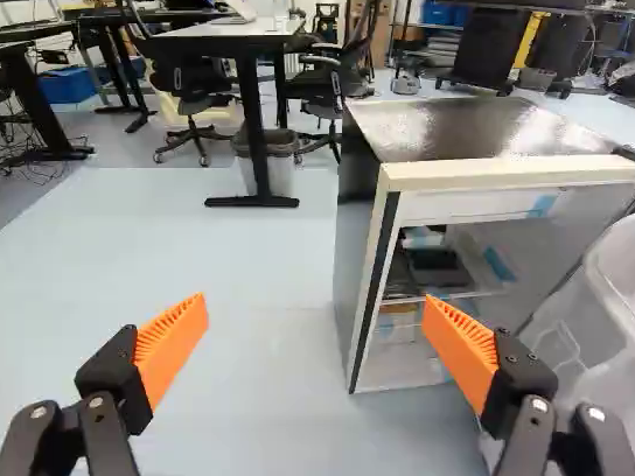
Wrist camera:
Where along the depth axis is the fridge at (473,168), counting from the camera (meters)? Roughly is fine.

Roughly 0.42 meters

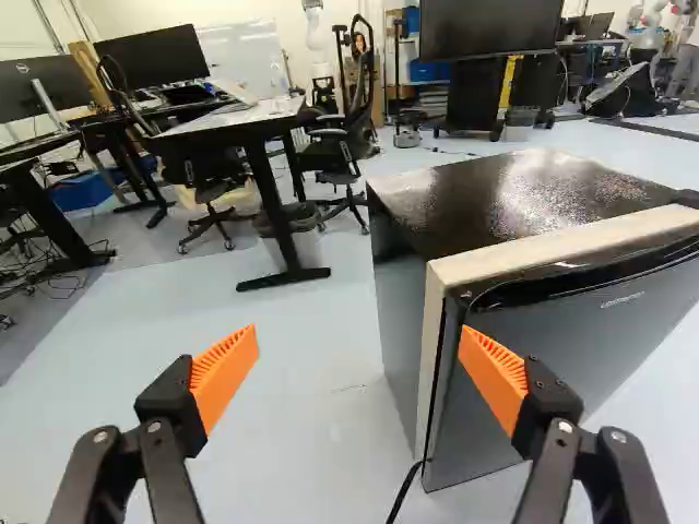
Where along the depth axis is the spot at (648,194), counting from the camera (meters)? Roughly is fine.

Roughly 0.41 meters

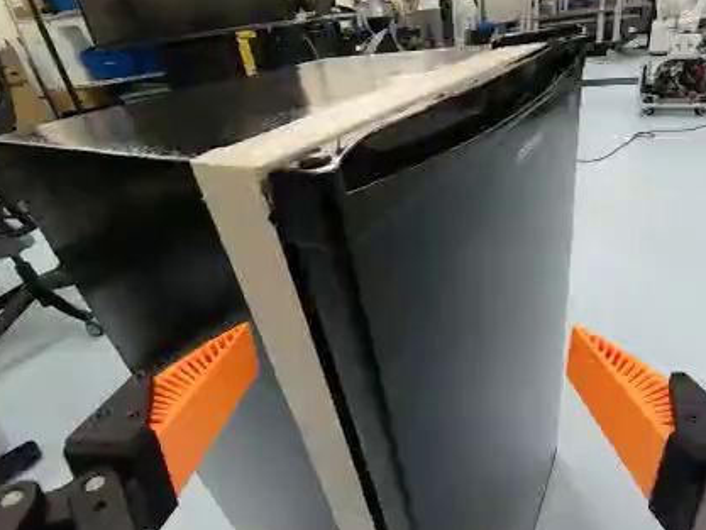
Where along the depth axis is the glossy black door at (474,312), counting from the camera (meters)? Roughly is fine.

Roughly 0.29 meters

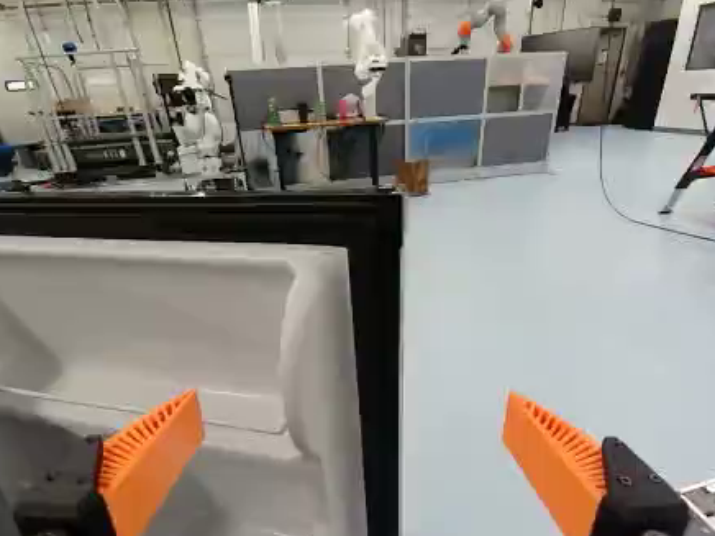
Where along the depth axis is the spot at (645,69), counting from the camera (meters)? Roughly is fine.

Roughly 8.09 meters

